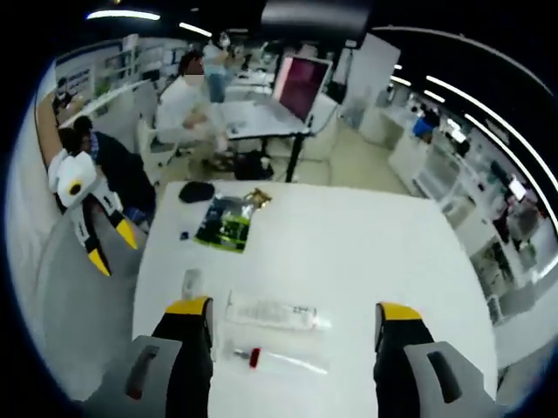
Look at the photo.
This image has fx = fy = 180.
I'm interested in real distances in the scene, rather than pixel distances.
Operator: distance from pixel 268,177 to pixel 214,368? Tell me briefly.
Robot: Best guess: 1.59 meters.
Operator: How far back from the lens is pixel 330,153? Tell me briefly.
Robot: It's about 2.35 meters away.
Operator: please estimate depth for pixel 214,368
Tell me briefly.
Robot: Looks like 0.21 meters.
